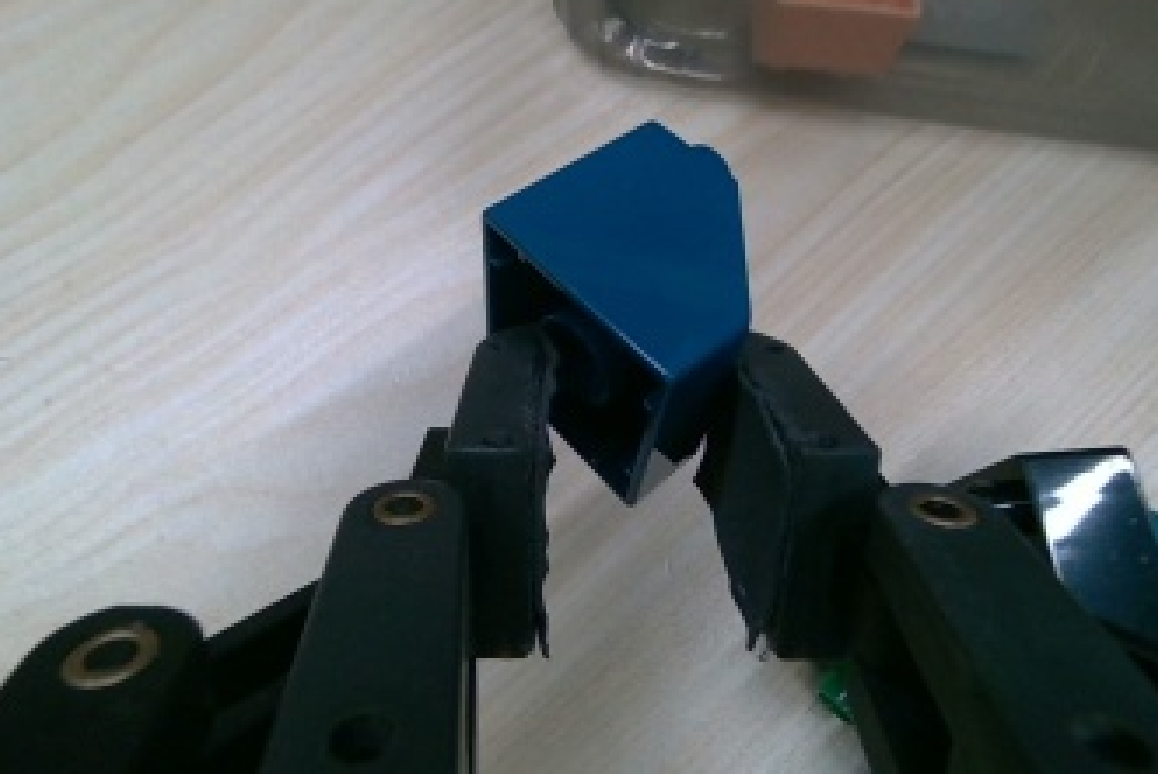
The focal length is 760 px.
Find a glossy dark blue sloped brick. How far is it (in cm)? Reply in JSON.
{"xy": [613, 257], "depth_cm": 9.6}
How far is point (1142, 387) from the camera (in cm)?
16.4
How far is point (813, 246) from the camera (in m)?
0.17
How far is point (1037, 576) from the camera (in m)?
0.06
